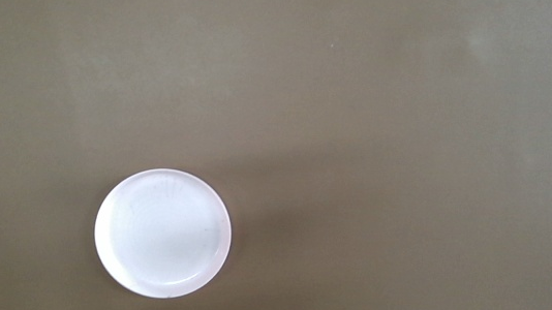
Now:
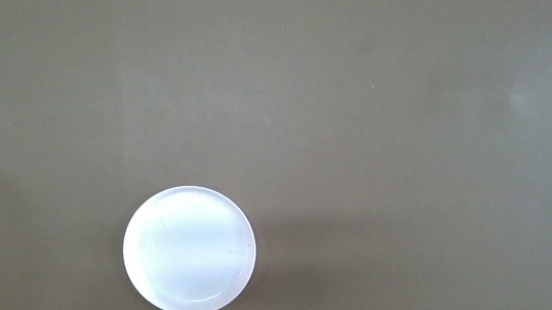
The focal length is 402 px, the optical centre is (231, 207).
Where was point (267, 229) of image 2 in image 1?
[239, 203]
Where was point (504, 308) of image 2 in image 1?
[473, 250]
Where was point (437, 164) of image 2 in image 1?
[402, 118]
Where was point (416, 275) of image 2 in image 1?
[389, 229]
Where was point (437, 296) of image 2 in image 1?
[411, 246]
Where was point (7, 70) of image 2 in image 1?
out of view
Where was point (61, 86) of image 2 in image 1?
[0, 76]
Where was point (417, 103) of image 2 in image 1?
[378, 58]
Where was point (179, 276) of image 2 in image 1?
[156, 260]
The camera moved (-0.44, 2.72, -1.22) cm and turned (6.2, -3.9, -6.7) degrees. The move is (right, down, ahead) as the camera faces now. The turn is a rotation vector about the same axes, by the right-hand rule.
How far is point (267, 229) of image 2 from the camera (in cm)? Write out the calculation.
In image 1: (239, 203)
Lens distortion: small
Corrected for the turn = (239, 203) rotated by (-6.2, 3.9, 6.7) degrees = (264, 249)
Disparity in y = 249 - 229 = 20 px
Pixels from centre = 249 - 207 = 42 px
Depth = (focal length * move down - pixels from centre * move ahead) / disparity = (402 * 2.72 - 42 * (-1.22)) / 20 = (1093.44 - (-51.24)) / 20 = 1144.68 / 20 = 57.2 cm
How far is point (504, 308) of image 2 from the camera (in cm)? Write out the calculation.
In image 1: (473, 250)
Lens distortion: small
Corrected for the turn = (473, 250) rotated by (-6.2, 3.9, 6.7) degrees = (508, 329)
Disparity in y = 329 - 308 = 21 px
Pixels from centre = 329 - 207 = 122 px
Depth = (focal length * move down - pixels from centre * move ahead) / disparity = (402 * 2.72 - 122 * (-1.22)) / 21 = (1093.44 - (-148.84)) / 21 = 1242.28 / 21 = 59.2 cm
